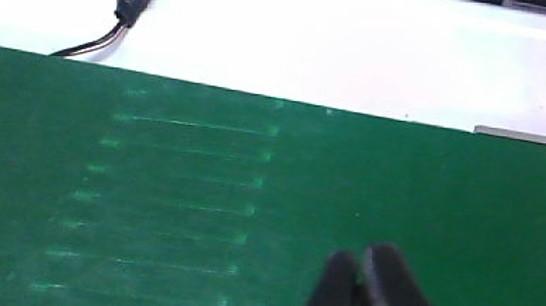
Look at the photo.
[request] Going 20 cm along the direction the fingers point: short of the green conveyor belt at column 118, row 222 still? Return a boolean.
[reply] False
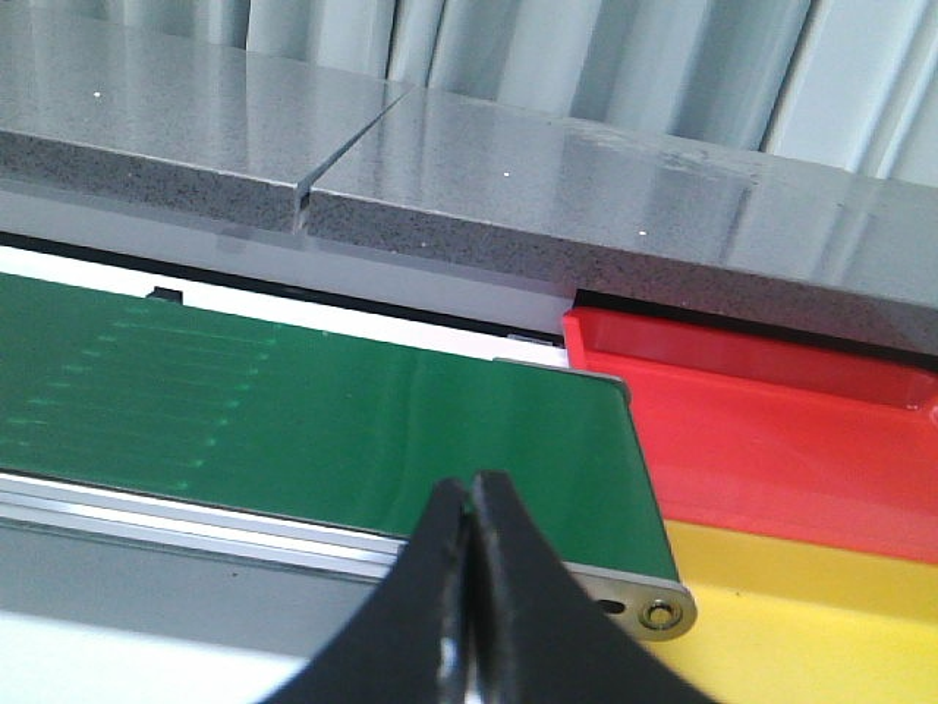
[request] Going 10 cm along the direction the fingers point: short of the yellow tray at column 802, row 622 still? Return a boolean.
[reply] True
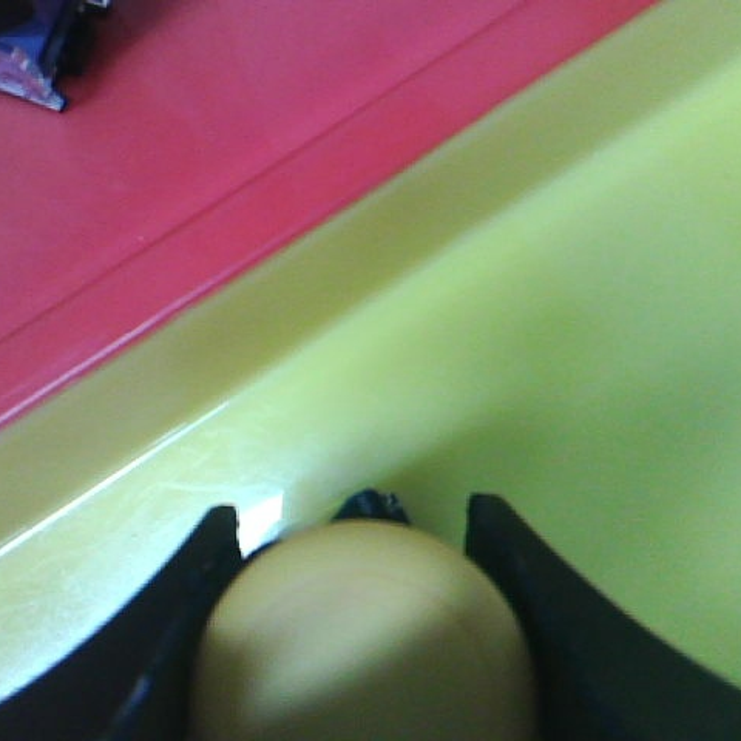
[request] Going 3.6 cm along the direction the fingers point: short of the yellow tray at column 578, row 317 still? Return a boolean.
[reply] True
